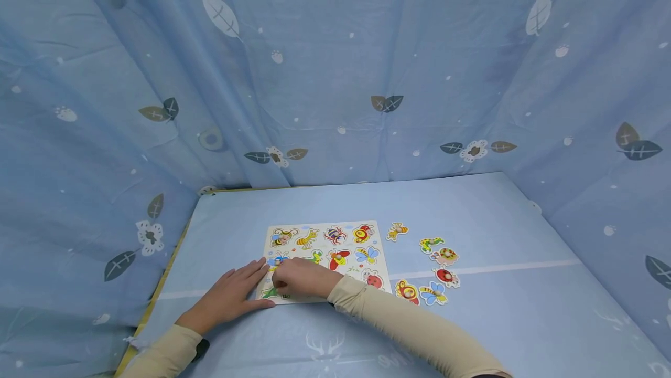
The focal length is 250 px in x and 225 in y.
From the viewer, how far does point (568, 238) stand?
63.2 centimetres

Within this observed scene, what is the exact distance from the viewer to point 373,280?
0.567m

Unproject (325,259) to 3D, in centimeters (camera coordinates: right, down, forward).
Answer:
(-3.1, 18.9, 60.4)

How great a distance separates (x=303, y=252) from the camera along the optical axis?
24.39 inches

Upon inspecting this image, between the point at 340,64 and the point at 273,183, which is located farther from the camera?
the point at 273,183

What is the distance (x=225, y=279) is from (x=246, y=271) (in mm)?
45

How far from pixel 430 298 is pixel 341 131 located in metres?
0.487

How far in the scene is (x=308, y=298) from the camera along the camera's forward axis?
53.6 centimetres

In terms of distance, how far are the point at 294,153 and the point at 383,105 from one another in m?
0.283

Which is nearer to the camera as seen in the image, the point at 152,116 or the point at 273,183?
the point at 152,116

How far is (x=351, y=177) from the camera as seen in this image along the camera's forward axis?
799 millimetres

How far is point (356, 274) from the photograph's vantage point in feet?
1.891

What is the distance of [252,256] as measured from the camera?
2.246ft

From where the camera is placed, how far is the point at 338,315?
51.7 centimetres

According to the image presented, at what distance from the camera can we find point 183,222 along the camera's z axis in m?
0.676

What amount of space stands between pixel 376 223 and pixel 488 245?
0.283m

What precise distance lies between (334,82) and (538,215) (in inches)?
27.08

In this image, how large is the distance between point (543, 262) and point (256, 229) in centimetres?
71.4

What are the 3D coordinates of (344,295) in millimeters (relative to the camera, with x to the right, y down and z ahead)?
(11, 199, 419)

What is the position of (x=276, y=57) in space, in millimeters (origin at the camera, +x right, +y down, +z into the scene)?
(-126, -299, 508)
